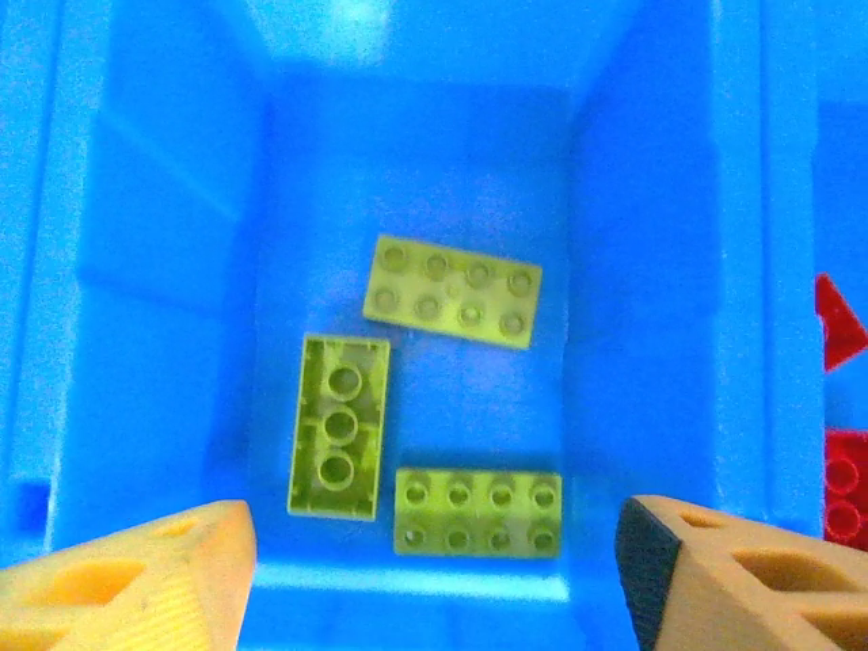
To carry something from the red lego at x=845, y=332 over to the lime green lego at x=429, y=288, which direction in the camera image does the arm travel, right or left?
Left

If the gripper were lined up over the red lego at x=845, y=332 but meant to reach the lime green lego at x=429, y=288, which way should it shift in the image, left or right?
Left

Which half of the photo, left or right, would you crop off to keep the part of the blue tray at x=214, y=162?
Right

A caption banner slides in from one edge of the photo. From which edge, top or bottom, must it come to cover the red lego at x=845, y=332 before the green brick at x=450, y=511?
Top

